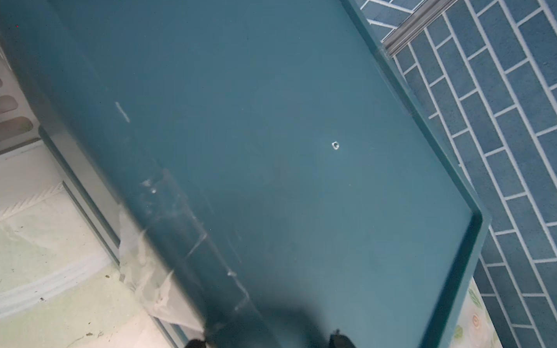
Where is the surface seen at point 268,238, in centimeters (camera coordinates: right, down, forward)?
(-0.4, 2.3, 9.8)

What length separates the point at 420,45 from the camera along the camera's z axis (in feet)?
2.167

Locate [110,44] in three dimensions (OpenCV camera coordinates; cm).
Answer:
(-6.0, -4.3, 9.2)

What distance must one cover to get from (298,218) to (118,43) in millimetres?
91

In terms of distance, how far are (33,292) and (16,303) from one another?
12 millimetres

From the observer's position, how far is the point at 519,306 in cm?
57.9

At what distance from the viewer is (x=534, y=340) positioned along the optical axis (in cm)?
56.6

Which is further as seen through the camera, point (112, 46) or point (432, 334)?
point (432, 334)

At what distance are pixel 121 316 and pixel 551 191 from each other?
731mm

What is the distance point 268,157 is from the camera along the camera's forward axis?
111mm

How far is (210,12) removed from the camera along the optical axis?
0.395ft

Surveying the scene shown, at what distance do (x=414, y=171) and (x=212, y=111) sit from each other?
0.129 m

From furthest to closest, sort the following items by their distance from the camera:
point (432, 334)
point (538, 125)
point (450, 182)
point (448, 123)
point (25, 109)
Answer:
point (448, 123), point (538, 125), point (25, 109), point (450, 182), point (432, 334)

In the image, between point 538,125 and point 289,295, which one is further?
point 538,125

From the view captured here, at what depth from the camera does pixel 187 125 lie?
9.6cm

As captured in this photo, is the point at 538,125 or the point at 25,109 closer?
the point at 25,109

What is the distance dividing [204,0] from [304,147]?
7.7cm

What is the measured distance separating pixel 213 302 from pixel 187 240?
18 mm

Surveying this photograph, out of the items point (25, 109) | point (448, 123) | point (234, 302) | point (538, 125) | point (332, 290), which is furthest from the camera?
point (448, 123)

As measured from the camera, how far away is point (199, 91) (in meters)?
0.104

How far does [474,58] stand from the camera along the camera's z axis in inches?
22.84

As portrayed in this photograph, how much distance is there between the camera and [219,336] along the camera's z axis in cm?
7.2

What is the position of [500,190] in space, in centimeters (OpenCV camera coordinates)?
(47.4, 3.4, 57.5)
